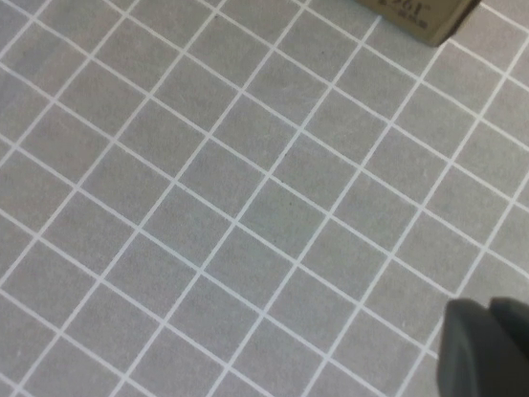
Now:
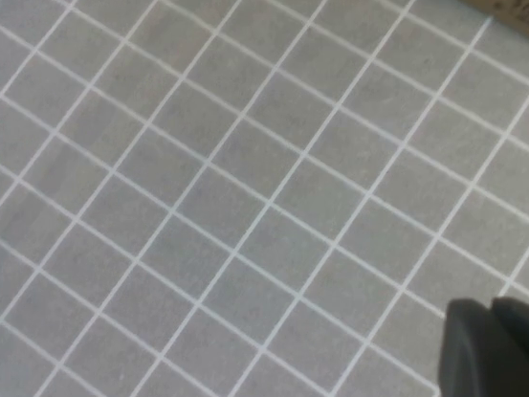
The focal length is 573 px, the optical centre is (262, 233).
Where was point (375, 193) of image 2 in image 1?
[274, 174]
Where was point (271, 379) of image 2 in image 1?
[172, 348]
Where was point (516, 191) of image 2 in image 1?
[399, 175]
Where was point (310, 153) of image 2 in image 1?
[214, 135]
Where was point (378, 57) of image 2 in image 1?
[279, 47]
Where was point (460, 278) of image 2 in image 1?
[349, 253]
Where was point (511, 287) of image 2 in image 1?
[392, 261]
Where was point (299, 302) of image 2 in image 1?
[201, 277]
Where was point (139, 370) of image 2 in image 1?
[40, 343]
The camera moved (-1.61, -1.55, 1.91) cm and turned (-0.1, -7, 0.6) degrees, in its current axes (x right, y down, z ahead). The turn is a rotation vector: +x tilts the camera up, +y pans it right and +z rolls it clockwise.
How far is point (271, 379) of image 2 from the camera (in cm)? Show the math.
Same point in image 1: (172, 348)
Lens distortion: small
Without the rotation = (172, 348) rotated by (0.1, 7, -0.6) degrees = (244, 346)
Parallax in y = 346 − 379 = -33 px
Pixels from centre = 346 − 233 = 113 px
Depth = (focal length × move down − pixels from centre × move ahead) / parallax = (573 × (-1.55) − 113 × 1.91) / (-33) = (-888.15 − 215.83) / (-33) = -1103.98 / (-33) = 33.5 cm
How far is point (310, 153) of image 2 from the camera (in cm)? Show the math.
Same point in image 1: (214, 135)
Lens distortion: small
Without the rotation = (214, 135) rotated by (0.1, 7, -0.6) degrees = (283, 134)
Parallax in x = 283 − 310 = -27 px
Pixels from centre = 283 − 262 = 21 px
Depth = (focal length × move right − pixels from centre × move ahead) / parallax = (573 × (-1.61) − 21 × 1.91) / (-27) = (-922.53 − 40.11) / (-27) = -962.64 / (-27) = 35.7 cm
